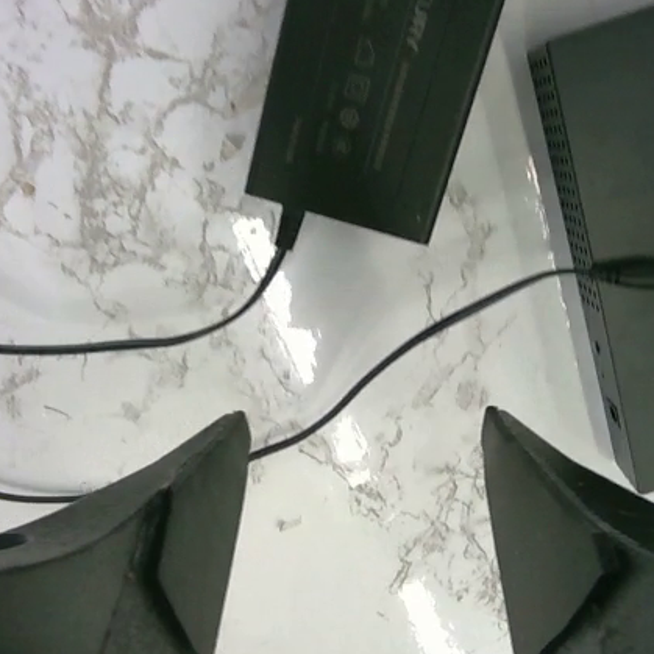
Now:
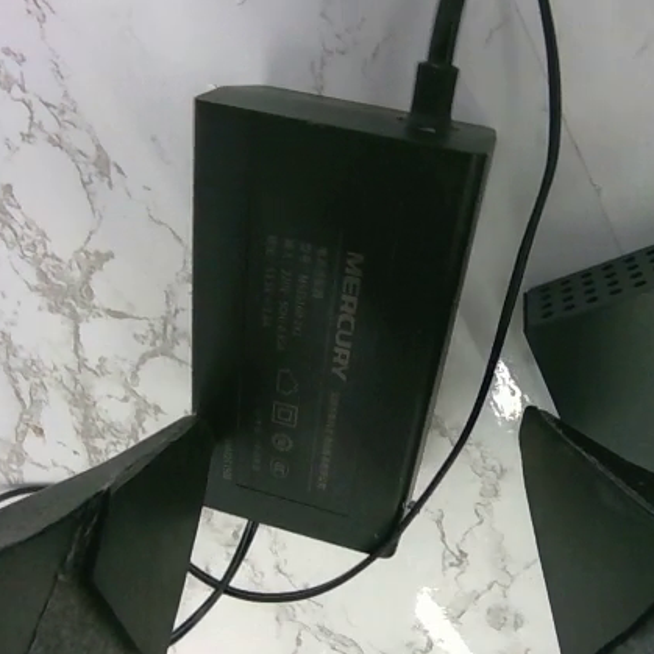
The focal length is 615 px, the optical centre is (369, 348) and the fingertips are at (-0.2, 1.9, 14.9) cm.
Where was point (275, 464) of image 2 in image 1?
[338, 142]
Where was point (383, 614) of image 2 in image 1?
[360, 400]
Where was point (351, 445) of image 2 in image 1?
[408, 128]
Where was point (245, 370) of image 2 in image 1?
[329, 41]
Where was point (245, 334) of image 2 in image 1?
[336, 5]
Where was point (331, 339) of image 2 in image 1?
[411, 9]
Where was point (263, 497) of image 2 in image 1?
[318, 183]
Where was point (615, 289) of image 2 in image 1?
[603, 27]
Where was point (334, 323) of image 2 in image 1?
out of view
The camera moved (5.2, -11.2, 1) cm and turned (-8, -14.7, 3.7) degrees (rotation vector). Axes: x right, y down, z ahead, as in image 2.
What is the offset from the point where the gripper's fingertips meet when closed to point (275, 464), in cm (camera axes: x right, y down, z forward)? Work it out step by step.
Match in image 1: (338, 142)
Lens distortion: small
Corrected for the turn = (338, 142) rotated by (8, 14.7, -3.7) degrees = (483, 33)
Parallax in y = 33 - 464 = -431 px
Pixels from centre = 33 - 348 = -315 px
Depth = (focal length * move down - pixels from centre * move ahead) / parallax = (615 * (-11.2) - (-315) * 1) / (-431) = (-6888 - (-315)) / (-431) = -6573 / (-431) = 15.3 cm
Right of the camera = (x - centre x) * depth / focal length = (275 - 369) * 15.3 / 615 = -2.3 cm
Down from the camera = (y - centre y) * depth / focal length = (464 - 348) * 15.3 / 615 = 2.9 cm
Offset = (right, down, depth) - fingertips = (-2.3, 2.9, 15.3) - (-0.2, 1.9, 14.9) = (-2.1, 1.0, 0.4) cm
Between the fingers? maybe
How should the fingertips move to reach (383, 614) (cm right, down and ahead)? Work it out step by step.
Match in image 1: (360, 400)
Lens distortion: small
Corrected for the turn = (360, 400) rotated by (8, 14.7, -3.7) degrees = (521, 309)
Parallax in y = 309 - 614 = -305 px
Pixels from centre = 309 - 348 = -39 px
Depth = (focal length * move down - pixels from centre * move ahead) / parallax = (615 * (-11.2) - (-39) * 1) / (-305) = (-6888 - (-39)) / (-305) = -6849 / (-305) = 22.5 cm
Right of the camera = (x - centre x) * depth / focal length = (383 - 369) * 22.5 / 615 = 0.5 cm
Down from the camera = (y - centre y) * depth / focal length = (614 - 348) * 22.5 / 615 = 9.7 cm
Offset = (right, down, depth) - fingertips = (0.5, 9.7, 22.5) - (-0.2, 1.9, 14.9) = (0.7, 7.8, 7.6) cm
Between the fingers? no
